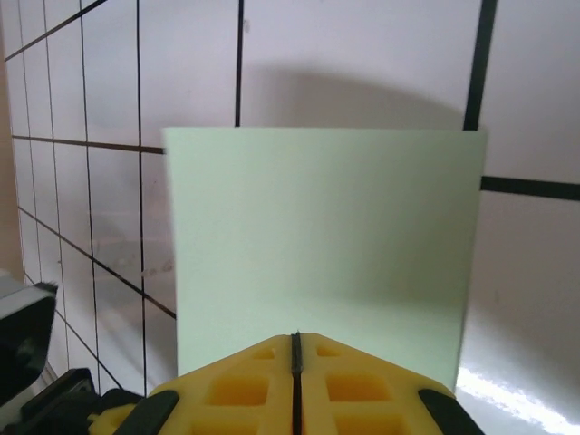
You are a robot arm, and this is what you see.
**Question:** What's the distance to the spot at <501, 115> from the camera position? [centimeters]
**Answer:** approximately 9 cm

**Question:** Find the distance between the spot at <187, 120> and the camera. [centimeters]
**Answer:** approximately 19 cm

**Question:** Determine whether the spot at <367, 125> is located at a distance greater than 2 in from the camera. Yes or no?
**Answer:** yes

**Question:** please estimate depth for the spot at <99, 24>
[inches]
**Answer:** approximately 10 in

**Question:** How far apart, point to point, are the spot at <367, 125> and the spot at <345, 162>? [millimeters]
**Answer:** approximately 16 mm

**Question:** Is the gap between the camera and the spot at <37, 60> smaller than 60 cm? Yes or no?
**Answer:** yes

